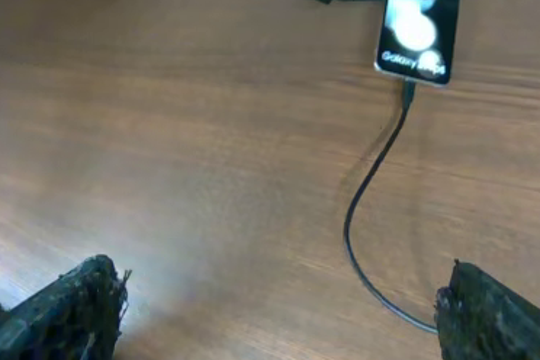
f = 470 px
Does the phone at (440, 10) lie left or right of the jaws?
Hmm, right.
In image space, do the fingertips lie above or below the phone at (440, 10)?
In the shot, the fingertips are below the phone at (440, 10).
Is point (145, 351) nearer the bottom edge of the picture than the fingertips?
Yes.
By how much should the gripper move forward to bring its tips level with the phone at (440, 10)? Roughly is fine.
The phone at (440, 10) is 35 cm ahead.
